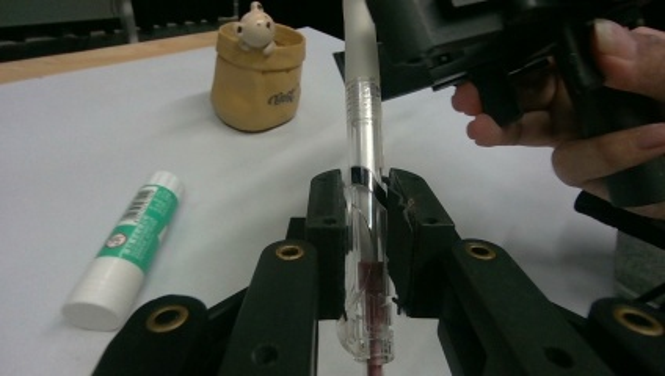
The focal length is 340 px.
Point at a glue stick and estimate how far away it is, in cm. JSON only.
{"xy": [101, 301], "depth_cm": 15.0}
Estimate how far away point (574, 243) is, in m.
0.270
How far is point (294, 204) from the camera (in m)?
0.249
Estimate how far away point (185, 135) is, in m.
0.293
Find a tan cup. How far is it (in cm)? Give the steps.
Pixel: (254, 94)
Opposite edges: (214, 72), (299, 81)
Apparent span = √((299 − 214)² + (81 − 72)²) = 85 px
Actual span ≈ 7.3 cm
Distance = focal length × actual span / apparent span = 340 × 7.3 / 85 = 29.2 cm
